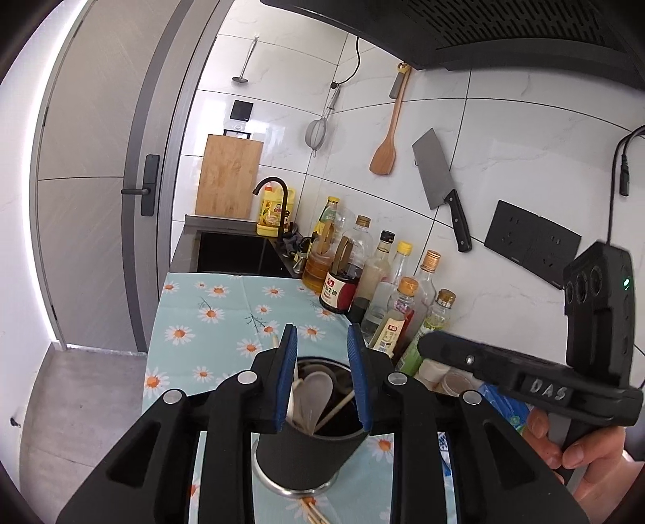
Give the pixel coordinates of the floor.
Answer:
(81,403)

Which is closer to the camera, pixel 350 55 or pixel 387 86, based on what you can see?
pixel 387 86

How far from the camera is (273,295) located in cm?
66.4

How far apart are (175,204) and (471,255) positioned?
112.5 centimetres

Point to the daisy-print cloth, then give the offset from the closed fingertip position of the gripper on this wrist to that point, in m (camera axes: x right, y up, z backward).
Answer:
[209, 322], offset (-0.244, -0.078, -0.354)

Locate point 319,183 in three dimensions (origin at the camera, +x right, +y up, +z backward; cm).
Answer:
(-1.8, 36.1, -100.5)

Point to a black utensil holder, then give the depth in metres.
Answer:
[306, 451], 0.166 metres

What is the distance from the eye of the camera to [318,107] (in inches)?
39.26

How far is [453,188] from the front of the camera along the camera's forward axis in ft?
1.413

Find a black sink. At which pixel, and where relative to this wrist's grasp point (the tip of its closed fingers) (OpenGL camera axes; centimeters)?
(238, 254), offset (-38.7, 10.5, -94.6)

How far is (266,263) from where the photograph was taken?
1090 mm

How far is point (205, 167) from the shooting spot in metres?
0.916

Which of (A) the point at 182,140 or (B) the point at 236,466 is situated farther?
(A) the point at 182,140

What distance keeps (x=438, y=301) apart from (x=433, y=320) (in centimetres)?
3.6

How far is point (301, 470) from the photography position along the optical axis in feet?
0.604

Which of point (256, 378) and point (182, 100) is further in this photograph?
point (182, 100)

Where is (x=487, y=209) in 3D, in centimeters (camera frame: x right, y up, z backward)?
(30.0, 11.0, -37.8)

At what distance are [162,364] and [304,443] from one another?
1.033 feet

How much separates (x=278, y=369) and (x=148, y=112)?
1209 mm

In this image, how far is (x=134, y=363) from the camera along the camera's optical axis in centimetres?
112.6

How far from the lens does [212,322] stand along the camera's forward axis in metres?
0.487
